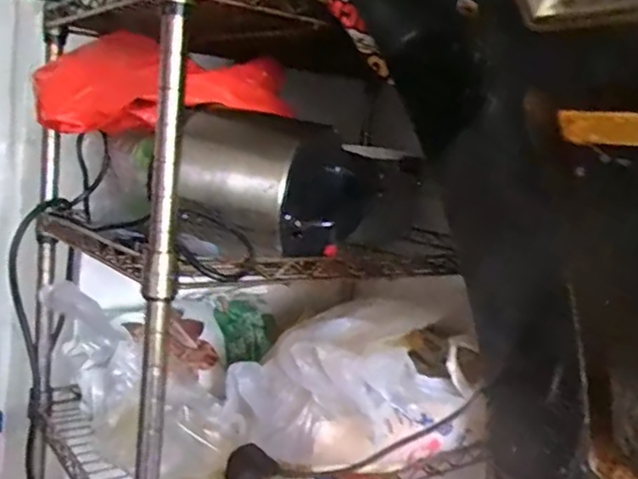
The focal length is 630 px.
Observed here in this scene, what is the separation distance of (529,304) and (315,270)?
0.253 m

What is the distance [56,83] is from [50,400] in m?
0.393

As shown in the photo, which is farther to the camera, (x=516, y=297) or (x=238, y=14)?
(x=516, y=297)

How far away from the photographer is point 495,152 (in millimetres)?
636

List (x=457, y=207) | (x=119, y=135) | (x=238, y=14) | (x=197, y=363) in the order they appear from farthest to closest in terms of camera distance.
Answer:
1. (x=197, y=363)
2. (x=457, y=207)
3. (x=119, y=135)
4. (x=238, y=14)

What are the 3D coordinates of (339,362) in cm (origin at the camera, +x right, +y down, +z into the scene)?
(1.9, 11.0, 56.3)

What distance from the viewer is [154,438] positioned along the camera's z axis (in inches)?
18.79

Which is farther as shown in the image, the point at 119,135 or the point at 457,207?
the point at 457,207

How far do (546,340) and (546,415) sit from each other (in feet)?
0.241

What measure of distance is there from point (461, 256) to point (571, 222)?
4.63 inches

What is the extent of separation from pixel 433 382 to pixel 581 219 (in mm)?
225

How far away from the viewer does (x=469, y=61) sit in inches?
23.40

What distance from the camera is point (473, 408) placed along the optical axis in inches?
27.39

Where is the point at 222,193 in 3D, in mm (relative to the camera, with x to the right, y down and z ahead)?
(-79, -38, 512)

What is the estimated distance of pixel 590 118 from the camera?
0.379m

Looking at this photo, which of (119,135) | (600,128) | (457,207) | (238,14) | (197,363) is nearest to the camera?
(600,128)

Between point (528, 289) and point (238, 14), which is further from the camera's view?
point (528, 289)

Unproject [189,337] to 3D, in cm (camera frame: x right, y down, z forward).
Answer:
(-15.3, 11.6, 74.0)

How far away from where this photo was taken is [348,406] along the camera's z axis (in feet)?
2.003

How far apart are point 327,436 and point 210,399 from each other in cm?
15.1

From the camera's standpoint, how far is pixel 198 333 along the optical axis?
2.531 ft

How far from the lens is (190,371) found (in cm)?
74.5

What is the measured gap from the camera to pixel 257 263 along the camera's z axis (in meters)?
0.496
